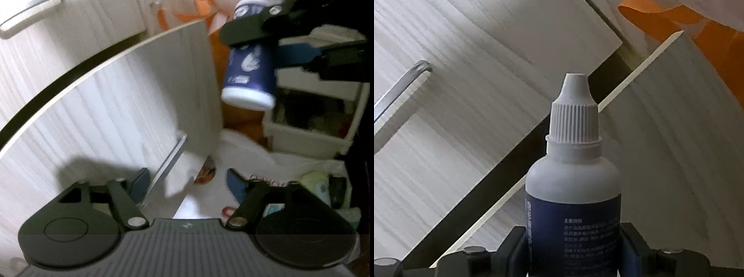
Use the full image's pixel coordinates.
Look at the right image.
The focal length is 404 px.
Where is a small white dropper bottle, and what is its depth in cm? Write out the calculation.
Pixel: (573, 234)
Endpoints: (525, 212), (620, 211)
Span in pixels = √((620 − 525)² + (212 − 211)²) = 95 px
Physical span ≈ 2.8 cm
Depth = focal length × physical span ÷ span in pixels = 404 × 2.8 ÷ 95 = 11.9 cm
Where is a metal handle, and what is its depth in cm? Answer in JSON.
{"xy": [385, 104], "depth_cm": 29.2}
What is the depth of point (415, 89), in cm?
31.3
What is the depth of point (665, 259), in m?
0.097
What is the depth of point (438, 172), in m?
0.327
